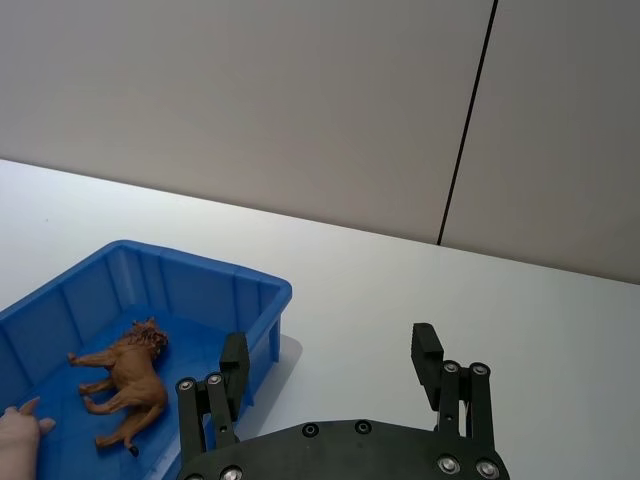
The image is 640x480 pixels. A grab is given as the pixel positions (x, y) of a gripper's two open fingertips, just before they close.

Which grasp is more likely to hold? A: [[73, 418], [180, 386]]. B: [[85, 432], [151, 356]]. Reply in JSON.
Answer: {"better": "A", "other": "finger_hits_object"}

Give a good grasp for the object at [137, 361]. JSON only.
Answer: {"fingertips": [[71, 419], [173, 373]]}

